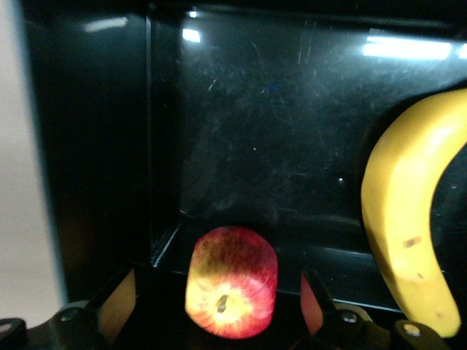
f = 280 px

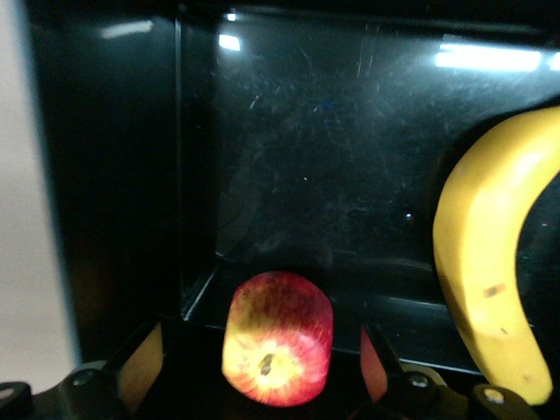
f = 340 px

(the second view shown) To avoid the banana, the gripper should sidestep left.
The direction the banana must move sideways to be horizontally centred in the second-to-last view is left.
